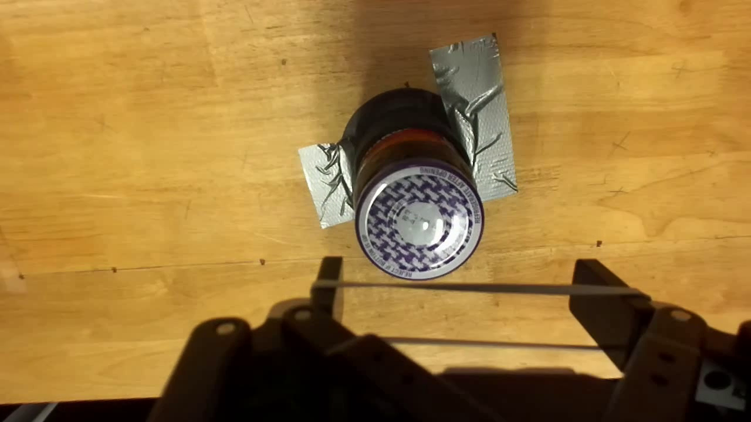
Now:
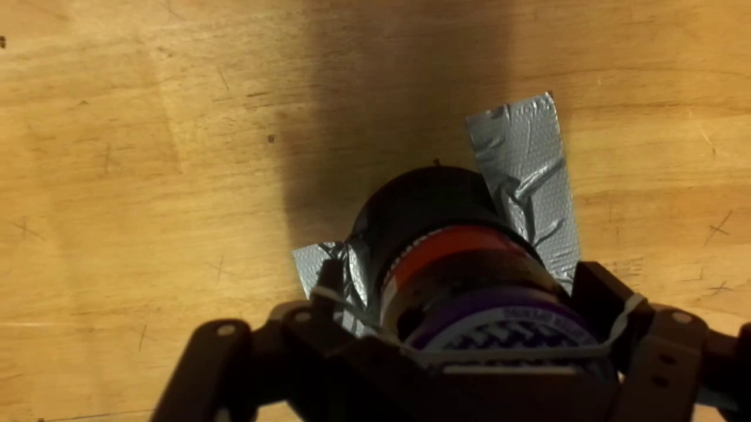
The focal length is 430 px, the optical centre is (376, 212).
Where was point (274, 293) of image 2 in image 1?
[284, 180]
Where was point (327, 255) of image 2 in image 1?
[324, 153]
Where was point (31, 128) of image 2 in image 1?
[107, 47]
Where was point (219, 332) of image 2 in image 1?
on the gripper
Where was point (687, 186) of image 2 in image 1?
[597, 111]
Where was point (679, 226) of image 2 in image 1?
[589, 142]
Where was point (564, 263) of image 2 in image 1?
[500, 167]
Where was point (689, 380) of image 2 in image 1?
on the gripper
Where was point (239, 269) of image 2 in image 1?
[259, 162]
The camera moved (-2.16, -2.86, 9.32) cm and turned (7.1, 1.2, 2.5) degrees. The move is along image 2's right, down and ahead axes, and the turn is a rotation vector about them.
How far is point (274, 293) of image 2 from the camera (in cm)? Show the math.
Match in image 1: (284, 180)
Lens distortion: small
Corrected for the turn = (284, 180) rotated by (-7.1, -1.2, -2.5) degrees = (274, 238)
Parallax in y = 238 - 293 = -55 px
Pixels from centre = 238 - 212 = 26 px
Depth = (focal length * move down - pixels from centre * move ahead) / parallax = (430 * (-2.86) - 26 * 9.32) / (-55) = (-1229.8 - 242.32) / (-55) = -1472.12 / (-55) = 26.8 cm
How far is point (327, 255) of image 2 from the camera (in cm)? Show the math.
Match in image 1: (324, 153)
Lens distortion: small
Corrected for the turn = (324, 153) rotated by (-7.1, -1.2, -2.5) degrees = (314, 209)
Parallax in y = 209 - 255 = -46 px
Pixels from centre = 209 - 212 = -3 px
Depth = (focal length * move down - pixels from centre * move ahead) / parallax = (430 * (-2.86) - (-3) * 9.32) / (-46) = (-1229.8 - (-27.96)) / (-46) = -1201.84 / (-46) = 26.1 cm
